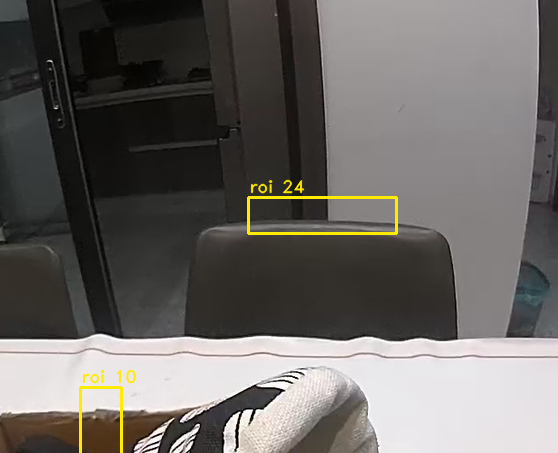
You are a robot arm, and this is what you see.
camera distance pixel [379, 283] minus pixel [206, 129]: -2.71 meters
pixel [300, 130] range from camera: 1.40 meters
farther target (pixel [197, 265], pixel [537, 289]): Pixel [537, 289]
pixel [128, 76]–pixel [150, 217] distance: 1.06 meters
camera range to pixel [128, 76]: 3.51 meters
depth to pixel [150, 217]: 3.29 meters
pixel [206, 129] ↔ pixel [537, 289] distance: 2.33 meters
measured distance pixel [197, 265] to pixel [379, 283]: 0.25 meters
